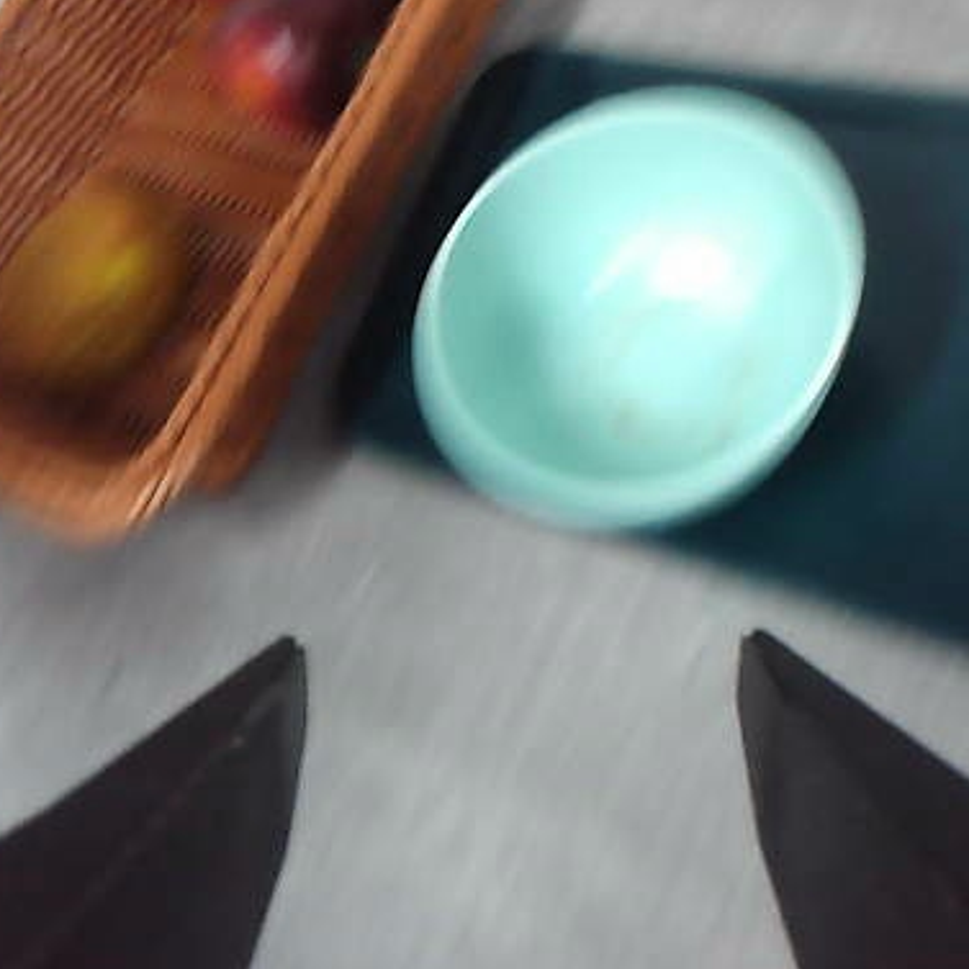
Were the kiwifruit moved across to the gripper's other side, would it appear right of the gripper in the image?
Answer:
yes
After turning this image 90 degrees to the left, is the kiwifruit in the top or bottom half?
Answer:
bottom
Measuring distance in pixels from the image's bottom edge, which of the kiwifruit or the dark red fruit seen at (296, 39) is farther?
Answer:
the dark red fruit
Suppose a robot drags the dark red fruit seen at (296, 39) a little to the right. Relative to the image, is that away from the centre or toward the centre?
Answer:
toward the centre
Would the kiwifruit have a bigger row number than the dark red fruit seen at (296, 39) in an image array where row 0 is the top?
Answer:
yes
